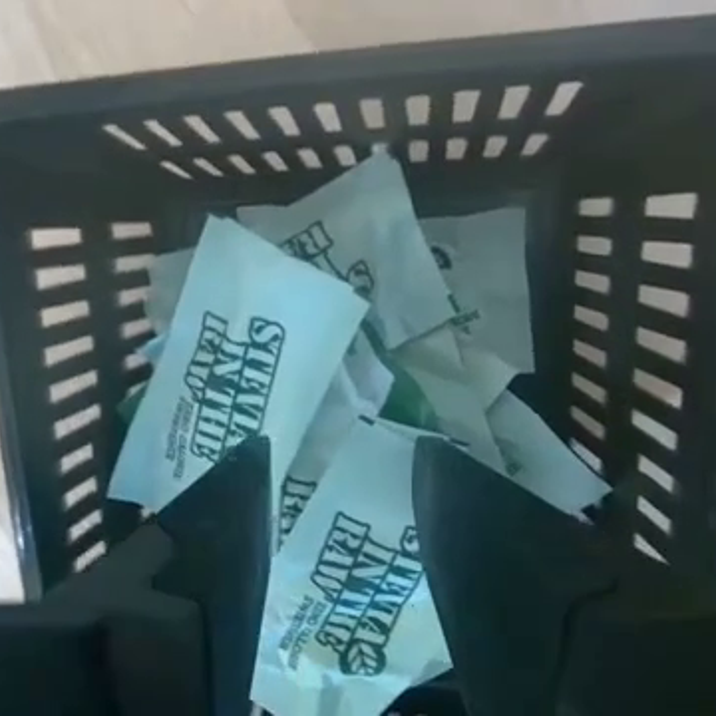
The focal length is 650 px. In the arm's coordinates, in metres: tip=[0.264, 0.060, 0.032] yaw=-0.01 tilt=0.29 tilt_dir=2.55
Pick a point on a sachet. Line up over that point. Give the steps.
Sachet: at (349, 577)
Going straight down, the gripper lands at: (348, 455)
Gap right in the picture ≈ 0.001 m
Gap up in the picture ≈ -0.024 m
Picture right, in the arm's axes = (cos(yaw), sin(yaw)) = (cos(-0.01), sin(-0.01)) = (1.000, -0.010)
Picture up, in the arm's axes = (-sin(yaw), cos(yaw)) = (0.010, 1.000)
Move = gap right × picture right + gap up × picture up = 0.001 × (1.000, -0.010) + (-0.024) × (0.010, 1.000) = (0.001, -0.024) m
Goal = tip + move = (0.264, 0.060) + (0.001, -0.024) = (0.265, 0.036) m
Length of the move = √(0.001² + (-0.024)²) = 0.024 m
Lined up before moving (within 0.02 m)? 0.024 ≥ 0.02, so no
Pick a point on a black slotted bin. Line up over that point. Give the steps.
Black slotted bin: at (26, 299)
Going straight down, the gripper lands at: (348, 455)
Gap right in the picture ≈ -0.054 m
Gap up in the picture ≈ 0.027 m
Picture right, in the arm's axes = (cos(yaw), sin(yaw)) = (cos(-0.01), sin(-0.01)) = (1.000, -0.010)
Picture up, in the arm's axes = (-sin(yaw), cos(yaw)) = (0.010, 1.000)
Move = gap right × picture right + gap up × picture up = -0.054 × (1.000, -0.010) + 0.027 × (0.010, 1.000) = (-0.054, 0.028) m
Goal = tip + move = (0.264, 0.060) + (-0.054, 0.028) = (0.210, 0.088) m
Length of the move = √((-0.054)² + 0.028²) = 0.061 m
Lined up before moving (within 0.02 m)? 0.061 ≥ 0.02, so no
